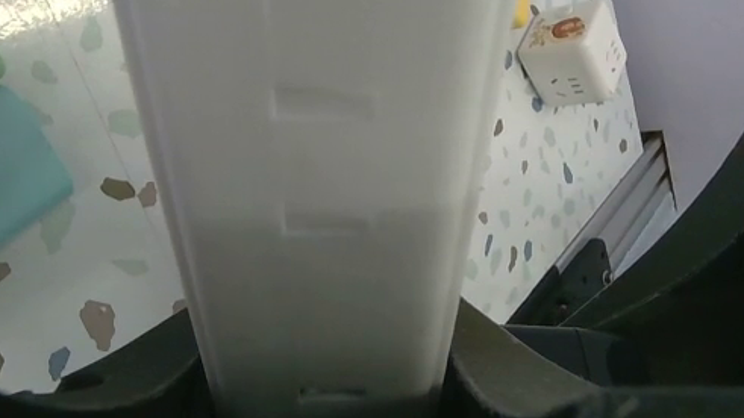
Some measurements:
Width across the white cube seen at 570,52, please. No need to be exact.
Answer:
0.07 m
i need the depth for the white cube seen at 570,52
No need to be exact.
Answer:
0.42 m
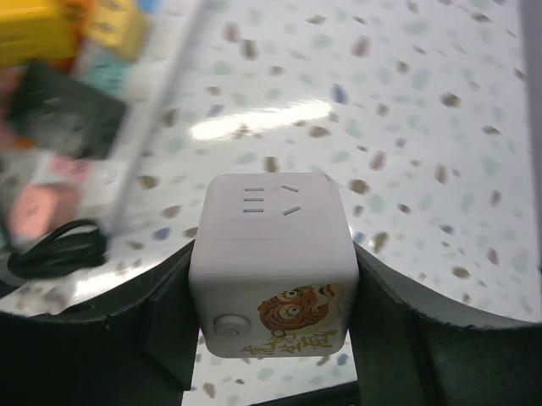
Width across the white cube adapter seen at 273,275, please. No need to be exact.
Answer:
0.05 m
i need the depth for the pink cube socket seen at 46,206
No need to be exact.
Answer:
0.27 m
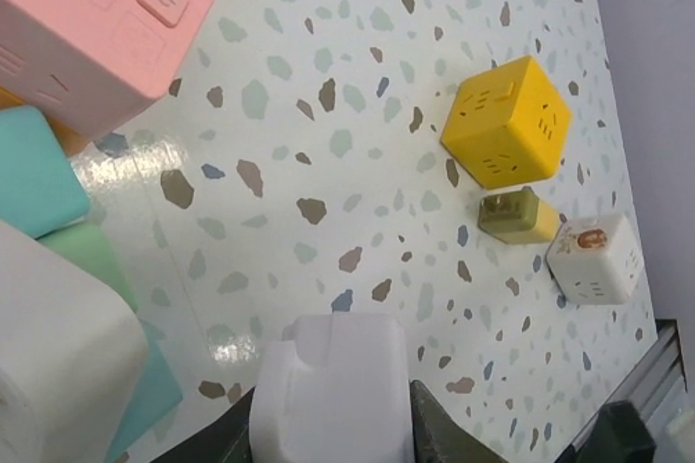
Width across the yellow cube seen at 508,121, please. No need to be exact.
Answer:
0.08 m
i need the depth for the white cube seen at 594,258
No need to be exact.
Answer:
0.43 m
